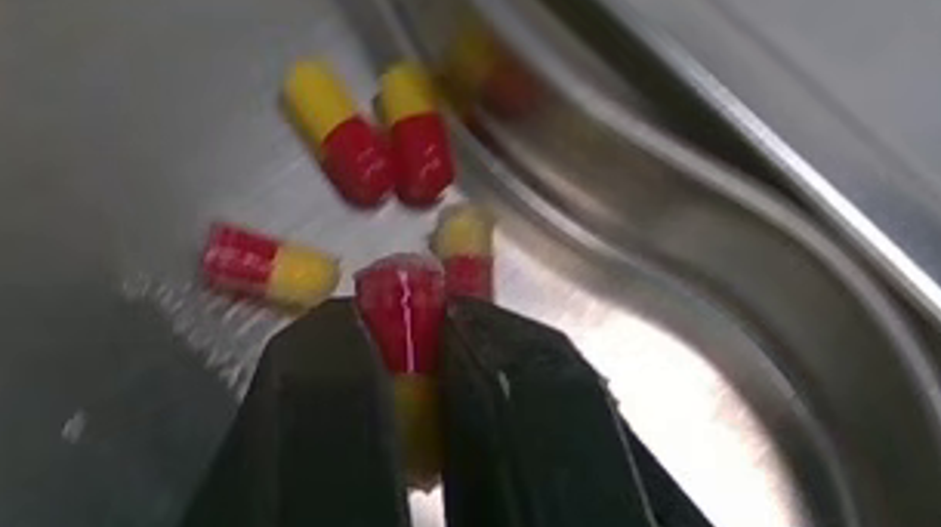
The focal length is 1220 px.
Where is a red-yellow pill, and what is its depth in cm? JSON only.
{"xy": [347, 146], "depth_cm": 16.3}
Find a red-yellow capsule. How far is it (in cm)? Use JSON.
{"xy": [408, 106], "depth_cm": 16.3}
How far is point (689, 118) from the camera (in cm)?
15.2
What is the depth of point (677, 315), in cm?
15.4
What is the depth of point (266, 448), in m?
0.07
